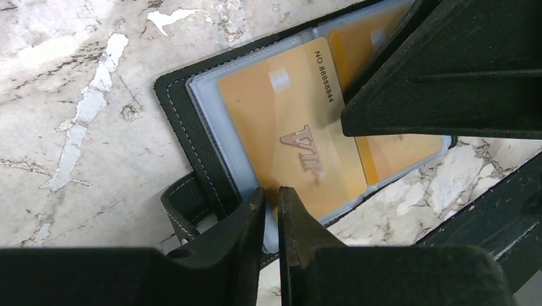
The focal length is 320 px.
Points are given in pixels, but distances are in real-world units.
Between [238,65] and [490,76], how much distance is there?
0.309 feet

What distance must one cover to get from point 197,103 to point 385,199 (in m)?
0.131

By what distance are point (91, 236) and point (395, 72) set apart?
13.7 centimetres

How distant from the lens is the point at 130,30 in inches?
4.80

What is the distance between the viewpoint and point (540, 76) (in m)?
0.107

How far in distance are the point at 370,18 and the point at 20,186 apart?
16.4cm

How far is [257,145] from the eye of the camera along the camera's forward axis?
5.59 inches

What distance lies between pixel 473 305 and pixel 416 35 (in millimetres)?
108

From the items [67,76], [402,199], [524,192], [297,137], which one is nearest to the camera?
[67,76]

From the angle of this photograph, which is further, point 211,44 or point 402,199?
point 402,199

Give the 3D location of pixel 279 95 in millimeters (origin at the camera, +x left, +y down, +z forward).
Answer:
(-4, -25, 140)

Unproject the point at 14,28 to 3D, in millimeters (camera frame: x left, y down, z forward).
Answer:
(85, -41, 109)

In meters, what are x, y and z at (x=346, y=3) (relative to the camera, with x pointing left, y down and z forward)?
(-0.038, -0.076, 0.157)

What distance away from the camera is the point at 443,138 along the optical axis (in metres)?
0.186

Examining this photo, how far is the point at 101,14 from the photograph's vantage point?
117 mm

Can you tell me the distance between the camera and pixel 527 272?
0.287 metres

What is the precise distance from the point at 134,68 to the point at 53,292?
0.109m

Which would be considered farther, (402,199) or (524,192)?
(524,192)

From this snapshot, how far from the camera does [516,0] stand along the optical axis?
98mm

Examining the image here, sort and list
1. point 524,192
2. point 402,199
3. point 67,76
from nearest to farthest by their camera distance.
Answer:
1. point 67,76
2. point 402,199
3. point 524,192

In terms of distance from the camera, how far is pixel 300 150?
0.493ft

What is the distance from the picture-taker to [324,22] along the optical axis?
0.150m

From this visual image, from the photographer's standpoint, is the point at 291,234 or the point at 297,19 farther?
the point at 297,19
